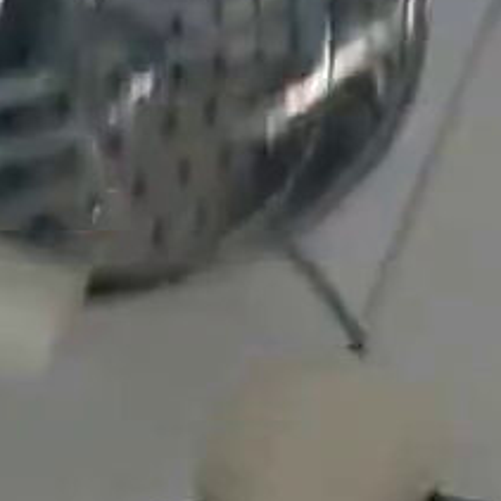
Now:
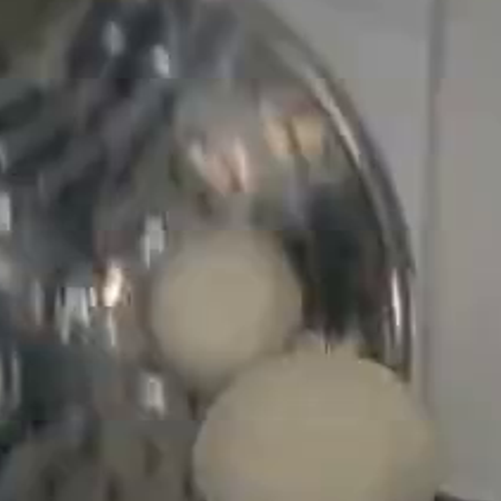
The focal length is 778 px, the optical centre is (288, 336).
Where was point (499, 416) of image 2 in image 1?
[451, 287]
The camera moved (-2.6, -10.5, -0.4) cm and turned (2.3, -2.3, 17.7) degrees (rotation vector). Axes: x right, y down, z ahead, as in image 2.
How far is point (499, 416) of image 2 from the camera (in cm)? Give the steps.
Match in image 1: (451, 287)
Lens distortion: small
With the camera's turn undone = (451, 287) rotated by (-2.3, 2.3, -17.7) degrees = (465, 265)
Shift in y = 265 - 416 = -151 px
Pixels from centre = 265 - 336 = -71 px
Depth = (focal length × move down - pixels from centre × move ahead) / shift = (778 × (-10.5) - (-71) × (-0.4)) / (-151) = (-8169 - 28.4) / (-151) = -8197.4 / (-151) = 54.3 cm
